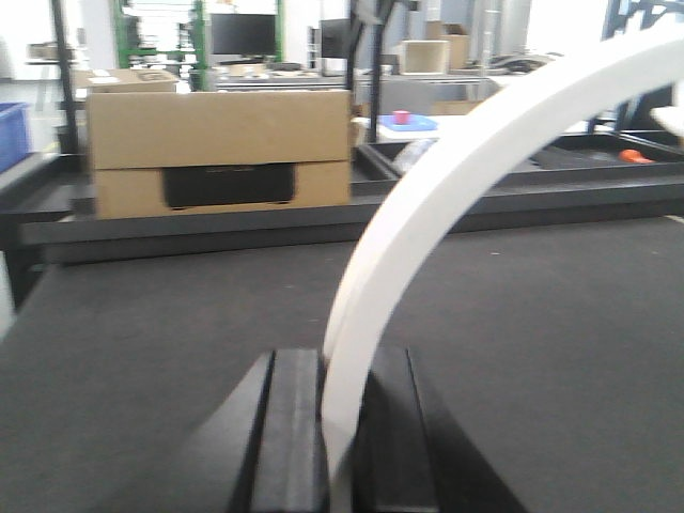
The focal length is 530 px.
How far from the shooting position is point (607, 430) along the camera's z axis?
558 millimetres

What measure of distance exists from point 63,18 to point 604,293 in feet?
5.341

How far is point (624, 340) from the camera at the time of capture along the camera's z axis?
2.351 ft

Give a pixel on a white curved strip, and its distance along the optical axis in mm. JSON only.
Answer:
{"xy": [449, 176], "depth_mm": 84}

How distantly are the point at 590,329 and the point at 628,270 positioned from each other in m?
0.236

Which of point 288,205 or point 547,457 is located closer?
point 547,457

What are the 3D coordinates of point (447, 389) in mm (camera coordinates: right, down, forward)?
(134, 183, 619)

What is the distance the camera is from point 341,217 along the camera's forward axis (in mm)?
998

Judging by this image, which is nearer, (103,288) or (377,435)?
(377,435)

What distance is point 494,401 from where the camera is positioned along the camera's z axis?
0.602 metres

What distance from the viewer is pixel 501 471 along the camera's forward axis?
0.507 m

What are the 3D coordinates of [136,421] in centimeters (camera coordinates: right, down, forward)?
(-20.9, 20.2, 56.8)

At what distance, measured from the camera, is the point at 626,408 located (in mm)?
589

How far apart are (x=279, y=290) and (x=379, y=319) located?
768 millimetres

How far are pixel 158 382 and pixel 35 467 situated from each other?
0.152 m

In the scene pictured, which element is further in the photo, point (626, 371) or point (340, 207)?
point (340, 207)

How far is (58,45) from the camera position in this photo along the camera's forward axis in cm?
164.9

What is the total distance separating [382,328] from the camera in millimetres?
87
